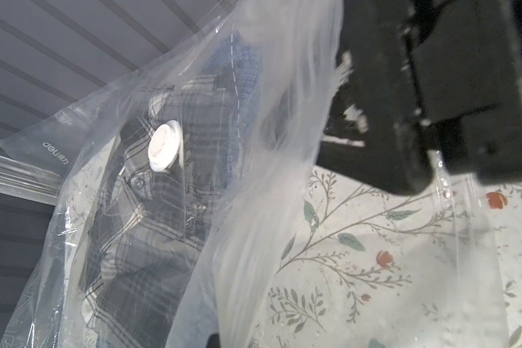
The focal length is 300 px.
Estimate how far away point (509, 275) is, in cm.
18.1
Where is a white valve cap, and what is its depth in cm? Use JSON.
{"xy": [167, 140], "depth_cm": 31.6}
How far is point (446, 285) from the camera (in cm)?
19.7
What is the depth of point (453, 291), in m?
0.194
